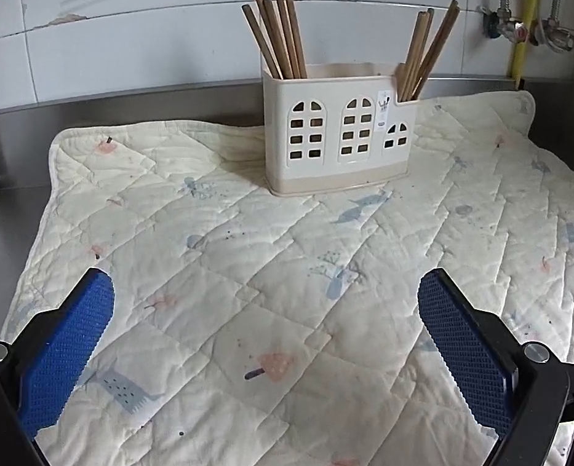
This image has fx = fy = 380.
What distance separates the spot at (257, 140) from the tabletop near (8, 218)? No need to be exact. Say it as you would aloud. Thirty-seven centimetres.
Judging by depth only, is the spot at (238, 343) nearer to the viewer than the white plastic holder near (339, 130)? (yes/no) Yes.
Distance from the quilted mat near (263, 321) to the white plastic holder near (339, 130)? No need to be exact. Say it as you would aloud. Twenty-three centimetres.
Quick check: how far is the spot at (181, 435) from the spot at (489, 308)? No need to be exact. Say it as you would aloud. Twenty-six centimetres.
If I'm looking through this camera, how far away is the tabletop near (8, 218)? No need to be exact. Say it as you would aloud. Forty-two centimetres.
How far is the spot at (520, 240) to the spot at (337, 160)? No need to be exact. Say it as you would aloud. Twenty-four centimetres.
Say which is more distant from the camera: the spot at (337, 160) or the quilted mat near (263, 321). The spot at (337, 160).
